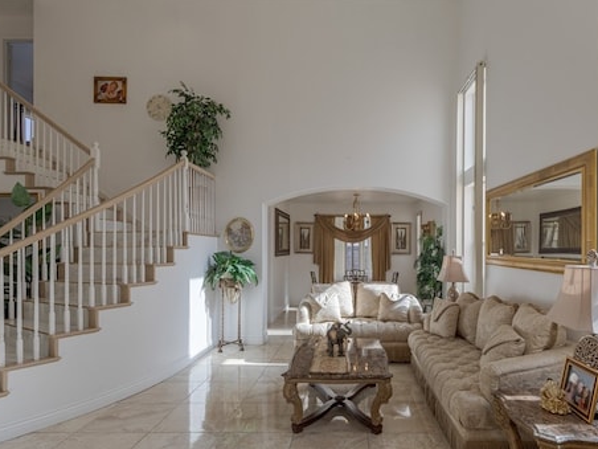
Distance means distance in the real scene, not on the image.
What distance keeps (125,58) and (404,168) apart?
190 inches

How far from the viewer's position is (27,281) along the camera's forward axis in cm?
522

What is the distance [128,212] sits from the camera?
22.9 feet

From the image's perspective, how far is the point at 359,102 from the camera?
670 centimetres

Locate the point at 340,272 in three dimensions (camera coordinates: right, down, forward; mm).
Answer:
(1172, 1310, 11423)

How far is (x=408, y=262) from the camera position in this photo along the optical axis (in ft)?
36.3

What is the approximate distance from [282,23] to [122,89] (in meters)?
2.78

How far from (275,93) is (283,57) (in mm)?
580

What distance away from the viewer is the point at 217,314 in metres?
6.70

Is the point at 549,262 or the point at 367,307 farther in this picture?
the point at 367,307

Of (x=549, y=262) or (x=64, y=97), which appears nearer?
(x=549, y=262)

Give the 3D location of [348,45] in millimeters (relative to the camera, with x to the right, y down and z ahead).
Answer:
(814, -2839, 6748)

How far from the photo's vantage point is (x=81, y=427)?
3703mm

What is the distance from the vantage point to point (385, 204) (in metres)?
11.1

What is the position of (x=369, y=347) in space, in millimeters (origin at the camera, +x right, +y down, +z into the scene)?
(730, 1255, 4201)

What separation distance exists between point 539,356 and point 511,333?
15.8 inches

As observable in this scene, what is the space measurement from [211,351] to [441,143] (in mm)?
4758

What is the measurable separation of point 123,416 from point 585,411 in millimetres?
3664

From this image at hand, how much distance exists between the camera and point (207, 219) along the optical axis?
663cm

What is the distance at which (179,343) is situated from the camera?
5.34 m

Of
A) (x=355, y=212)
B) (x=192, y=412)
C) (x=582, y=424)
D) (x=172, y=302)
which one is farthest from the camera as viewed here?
(x=355, y=212)

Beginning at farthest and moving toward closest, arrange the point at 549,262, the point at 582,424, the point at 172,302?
1. the point at 172,302
2. the point at 549,262
3. the point at 582,424

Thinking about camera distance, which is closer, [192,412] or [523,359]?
[523,359]
